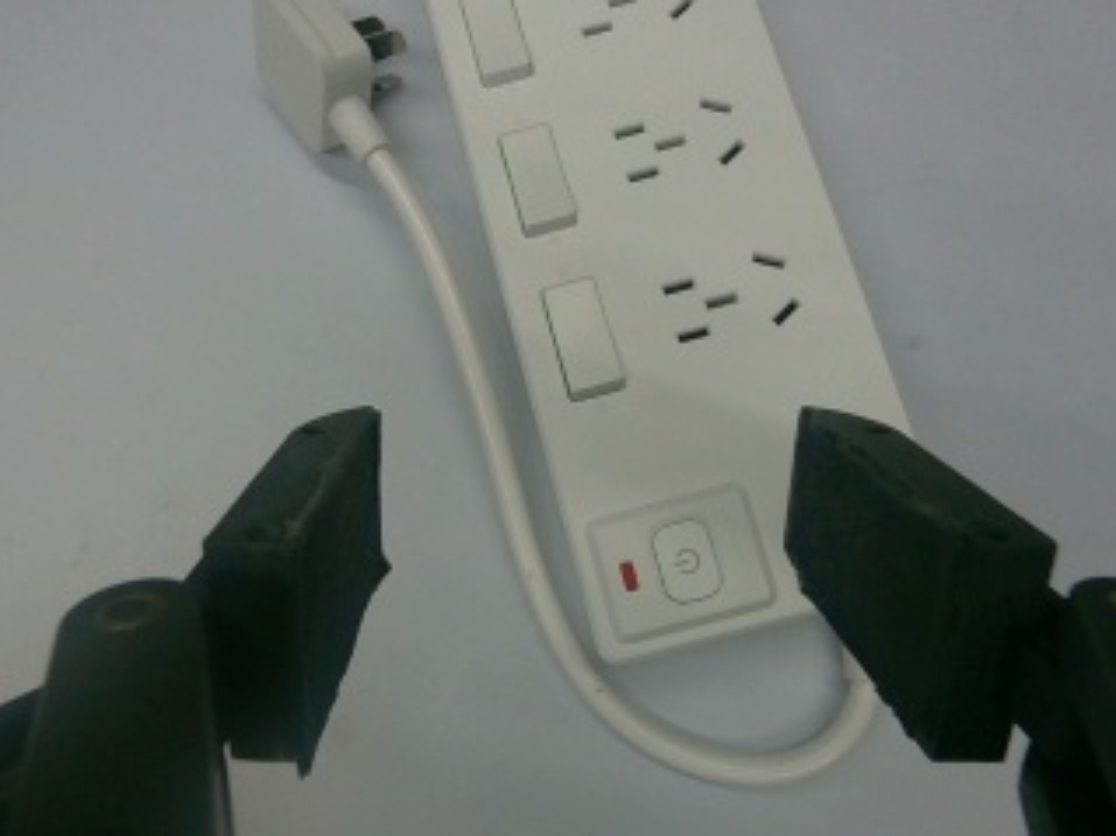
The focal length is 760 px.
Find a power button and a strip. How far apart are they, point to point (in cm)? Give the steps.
Power button: pixel (683, 561), depth ≈ 17.4 cm
Strip: pixel (669, 260), depth ≈ 18.9 cm
Gap in the image plane ≈ 7.2 cm
Depth gap = 18.9 - 17.4 = 1.5 cm
Total distance = sqrt(gap in the image plane^2 + depth gap^2) = sqrt(7.2^2 + 1.5^2) = 7.4 cm
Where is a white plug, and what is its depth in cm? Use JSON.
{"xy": [316, 64], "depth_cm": 19.3}
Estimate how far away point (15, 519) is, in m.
0.215
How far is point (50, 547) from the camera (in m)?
0.213
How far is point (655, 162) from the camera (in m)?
0.194
